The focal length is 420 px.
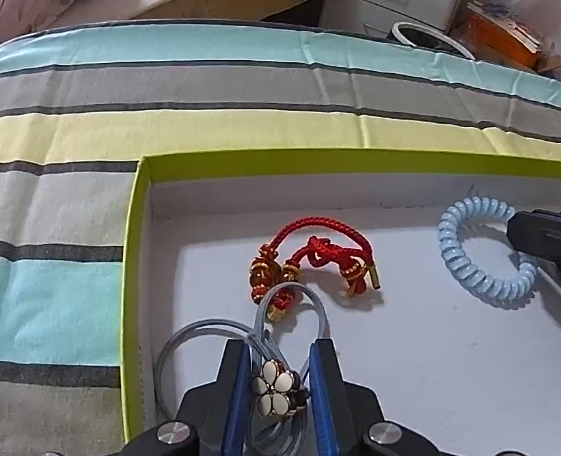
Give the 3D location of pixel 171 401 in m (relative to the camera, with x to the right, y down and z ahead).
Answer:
(-0.034, 0.054, 0.120)

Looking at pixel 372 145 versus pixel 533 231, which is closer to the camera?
pixel 533 231

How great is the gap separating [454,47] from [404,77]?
93.4cm

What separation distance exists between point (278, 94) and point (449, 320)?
0.162m

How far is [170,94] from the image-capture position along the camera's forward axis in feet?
0.758

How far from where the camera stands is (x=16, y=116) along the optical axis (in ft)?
0.661

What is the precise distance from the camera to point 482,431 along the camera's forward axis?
4.99 inches

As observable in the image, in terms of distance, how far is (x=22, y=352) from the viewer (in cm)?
12.1

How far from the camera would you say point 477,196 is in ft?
0.655

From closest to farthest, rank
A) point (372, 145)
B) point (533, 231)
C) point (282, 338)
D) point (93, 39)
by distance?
point (282, 338) < point (533, 231) < point (372, 145) < point (93, 39)

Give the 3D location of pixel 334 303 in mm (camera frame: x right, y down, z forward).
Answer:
(20, 28, 154)

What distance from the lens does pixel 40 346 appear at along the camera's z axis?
12.4cm

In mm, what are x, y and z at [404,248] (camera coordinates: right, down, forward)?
(54, 9, 177)

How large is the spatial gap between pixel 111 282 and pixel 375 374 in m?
0.101

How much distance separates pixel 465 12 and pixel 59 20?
4.011 ft

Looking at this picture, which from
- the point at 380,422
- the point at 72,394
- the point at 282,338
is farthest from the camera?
the point at 282,338

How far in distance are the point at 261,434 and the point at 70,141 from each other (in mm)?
167

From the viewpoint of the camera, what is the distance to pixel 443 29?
1061 millimetres

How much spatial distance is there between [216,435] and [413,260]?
122mm

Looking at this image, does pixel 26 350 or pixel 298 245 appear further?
pixel 298 245

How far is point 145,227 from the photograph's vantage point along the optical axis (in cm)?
14.3

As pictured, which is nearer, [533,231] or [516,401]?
[516,401]

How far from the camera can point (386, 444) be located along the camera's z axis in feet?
0.240
